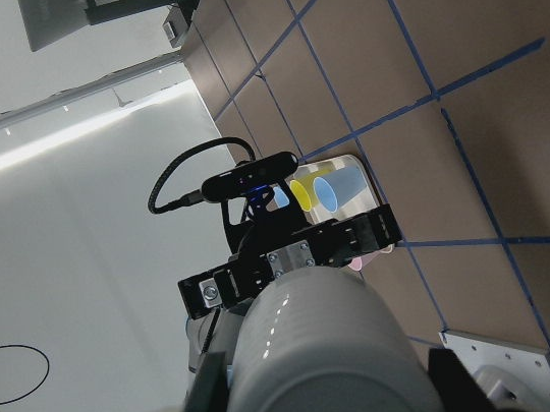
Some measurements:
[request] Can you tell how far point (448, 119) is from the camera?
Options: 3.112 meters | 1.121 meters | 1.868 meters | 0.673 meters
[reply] 0.673 meters
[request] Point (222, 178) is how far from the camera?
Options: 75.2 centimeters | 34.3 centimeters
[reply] 34.3 centimeters
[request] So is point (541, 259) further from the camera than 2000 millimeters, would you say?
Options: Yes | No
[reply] No
